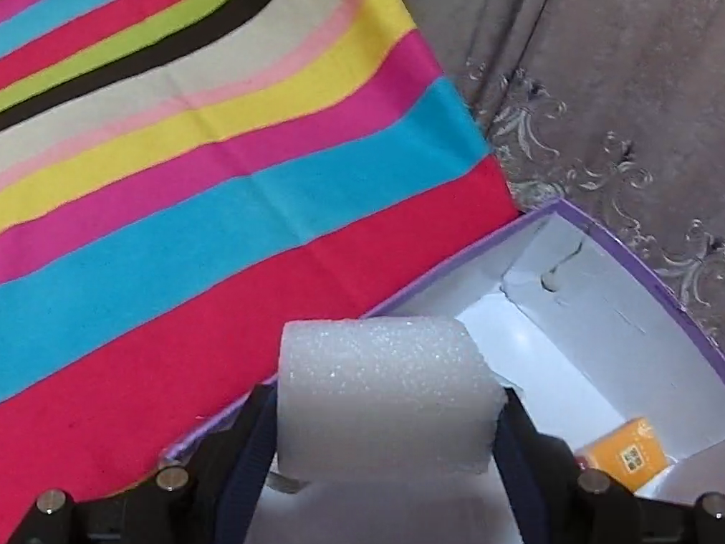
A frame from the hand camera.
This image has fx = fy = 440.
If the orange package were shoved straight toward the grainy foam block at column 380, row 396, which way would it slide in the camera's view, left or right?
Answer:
left
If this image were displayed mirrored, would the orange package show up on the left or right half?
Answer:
left
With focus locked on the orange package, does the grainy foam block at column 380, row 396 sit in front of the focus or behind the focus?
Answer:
in front of the focus
